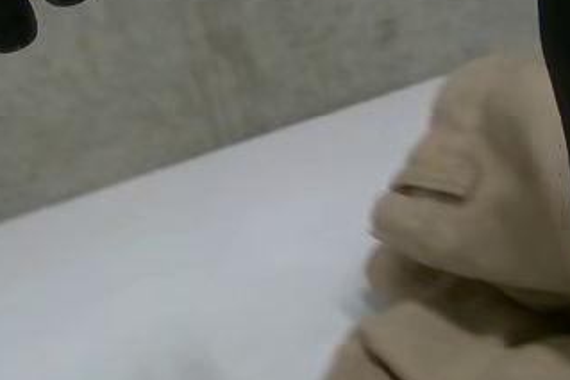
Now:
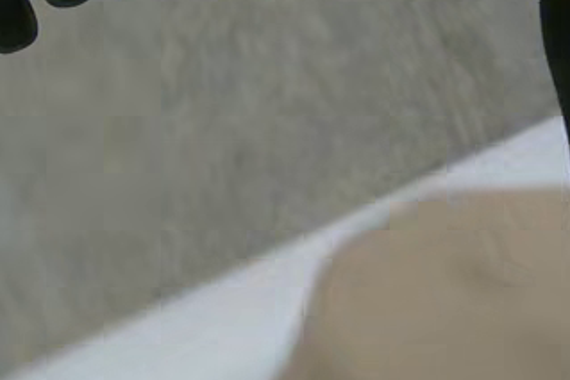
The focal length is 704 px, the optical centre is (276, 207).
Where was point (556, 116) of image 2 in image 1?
[307, 122]
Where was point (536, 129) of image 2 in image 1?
[288, 130]
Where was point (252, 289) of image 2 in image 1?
out of view
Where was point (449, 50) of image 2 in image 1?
[214, 47]
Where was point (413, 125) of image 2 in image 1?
[175, 111]
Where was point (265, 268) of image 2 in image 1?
[13, 228]
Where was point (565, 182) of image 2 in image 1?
[290, 177]
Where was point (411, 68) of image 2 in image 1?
[178, 58]
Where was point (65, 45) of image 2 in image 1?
out of view
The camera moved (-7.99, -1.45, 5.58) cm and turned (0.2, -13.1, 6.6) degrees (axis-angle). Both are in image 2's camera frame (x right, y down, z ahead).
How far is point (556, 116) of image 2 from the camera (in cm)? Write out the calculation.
Same point in image 1: (307, 122)
Lens distortion: small
Without the rotation = (307, 122) rotated by (-0.2, 13.1, -6.6) degrees = (462, 109)
Disparity in x = 462 − 556 = -94 px
Pixels from centre = 462 − 276 = 186 px
Depth = (focal length × move right − pixels from centre × move ahead) ÷ disparity = (704 × (-7.99) − 186 × 5.58) ÷ (-94) = (-5624.96 − 1037.88) ÷ (-94) = -6662.84 ÷ (-94) = 70.9 cm
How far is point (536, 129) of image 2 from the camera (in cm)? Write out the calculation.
Same point in image 1: (288, 130)
Lens distortion: small
Without the rotation = (288, 130) rotated by (-0.2, 13.1, -6.6) degrees = (443, 120)
Disparity in x = 443 − 536 = -93 px
Pixels from centre = 443 − 276 = 167 px
Depth = (focal length × move right − pixels from centre × move ahead) ÷ disparity = (704 × (-7.99) − 167 × 5.58) ÷ (-93) = (-5624.96 − 931.86) ÷ (-93) = -6556.82 ÷ (-93) = 70.5 cm
